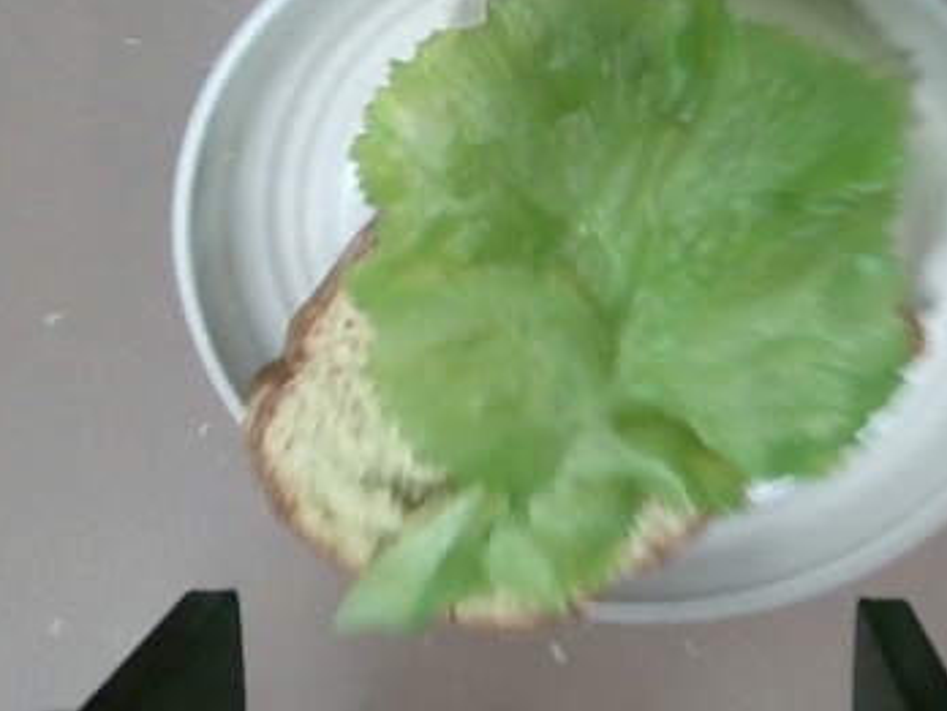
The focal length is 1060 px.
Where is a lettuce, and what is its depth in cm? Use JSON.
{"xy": [635, 235], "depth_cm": 18.6}
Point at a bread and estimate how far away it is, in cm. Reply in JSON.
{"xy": [308, 437], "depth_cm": 24.9}
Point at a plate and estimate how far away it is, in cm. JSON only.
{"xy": [270, 151], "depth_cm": 23.4}
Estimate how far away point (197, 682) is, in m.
0.134
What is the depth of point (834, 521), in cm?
27.9
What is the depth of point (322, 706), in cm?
37.0
